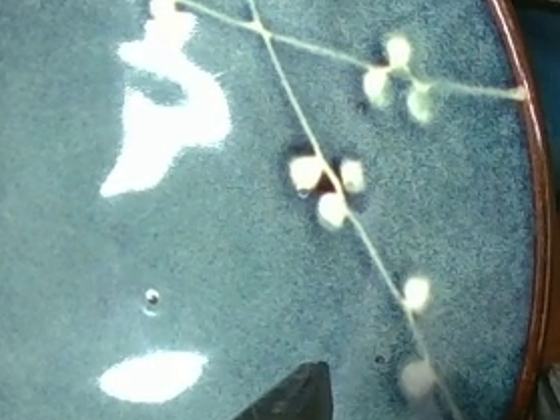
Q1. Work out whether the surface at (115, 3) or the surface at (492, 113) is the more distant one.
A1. The surface at (115, 3)

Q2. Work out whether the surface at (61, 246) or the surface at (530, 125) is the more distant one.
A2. The surface at (61, 246)

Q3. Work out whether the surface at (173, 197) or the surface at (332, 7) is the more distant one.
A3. The surface at (173, 197)

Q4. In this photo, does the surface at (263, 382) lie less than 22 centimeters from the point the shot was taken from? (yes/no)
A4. Yes

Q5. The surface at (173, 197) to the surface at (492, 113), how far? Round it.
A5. 8 centimeters

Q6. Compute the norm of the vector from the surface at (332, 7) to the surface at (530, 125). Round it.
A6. 5 centimeters

